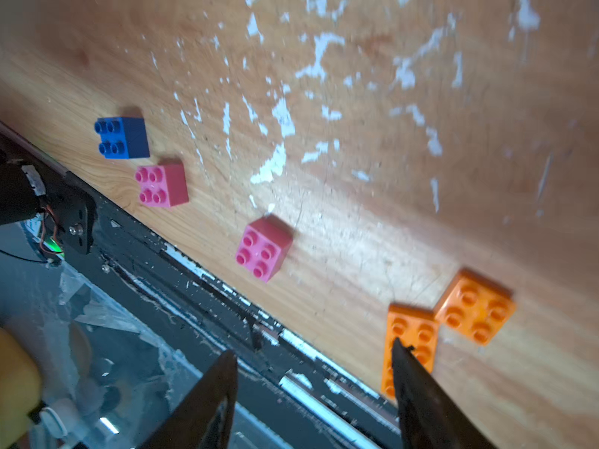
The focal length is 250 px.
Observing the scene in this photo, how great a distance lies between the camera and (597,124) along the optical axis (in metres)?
0.11

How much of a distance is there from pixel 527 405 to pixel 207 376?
19.7 cm

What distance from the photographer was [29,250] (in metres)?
0.39

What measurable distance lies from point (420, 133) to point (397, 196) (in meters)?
0.04

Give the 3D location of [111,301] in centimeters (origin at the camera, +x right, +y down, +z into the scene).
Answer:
(-22.6, 8.6, 32.2)

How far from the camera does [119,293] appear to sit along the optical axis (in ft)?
1.02

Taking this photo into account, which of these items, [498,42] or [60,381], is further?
[60,381]

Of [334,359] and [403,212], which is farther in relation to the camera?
[334,359]

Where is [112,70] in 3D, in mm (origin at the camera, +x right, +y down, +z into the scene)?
(-163, -126, 228)

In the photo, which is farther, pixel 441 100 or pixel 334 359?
pixel 334 359

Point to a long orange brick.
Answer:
(411,341)

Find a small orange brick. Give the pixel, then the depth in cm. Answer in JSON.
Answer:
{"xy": [474, 305], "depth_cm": 14.1}

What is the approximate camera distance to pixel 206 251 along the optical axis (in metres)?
0.24

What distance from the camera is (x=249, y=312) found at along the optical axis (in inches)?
9.27

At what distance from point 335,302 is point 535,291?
0.12m

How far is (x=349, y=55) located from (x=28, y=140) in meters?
0.39

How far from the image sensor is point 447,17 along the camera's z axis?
0.12 meters

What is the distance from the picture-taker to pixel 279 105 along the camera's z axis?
172mm

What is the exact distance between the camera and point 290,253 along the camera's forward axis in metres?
0.20
